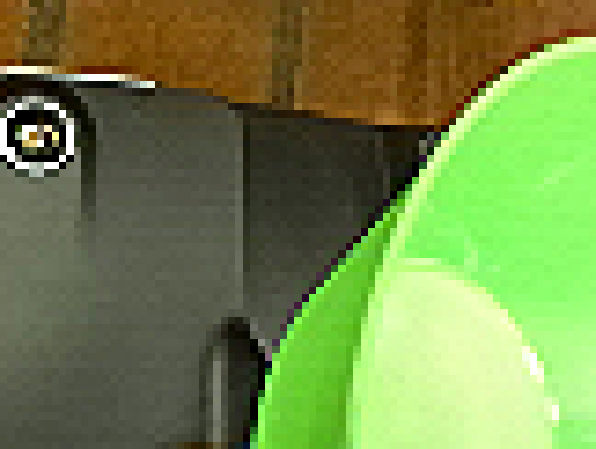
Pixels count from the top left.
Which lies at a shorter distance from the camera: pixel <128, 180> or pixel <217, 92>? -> Of pixel <217, 92> and pixel <128, 180>, the one nearer the lens is pixel <128, 180>.
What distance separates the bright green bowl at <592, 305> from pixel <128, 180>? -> As the crow flies, the bright green bowl at <592, 305> to pixel <128, 180> is 0.363 m.
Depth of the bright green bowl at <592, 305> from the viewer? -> The bright green bowl at <592, 305> has a depth from the camera of 0.220 m.
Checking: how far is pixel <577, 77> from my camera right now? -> The range from the camera to pixel <577, 77> is 0.158 m.
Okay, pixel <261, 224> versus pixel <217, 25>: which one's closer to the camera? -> Between pixel <261, 224> and pixel <217, 25>, the one that comes first in depth is pixel <261, 224>.
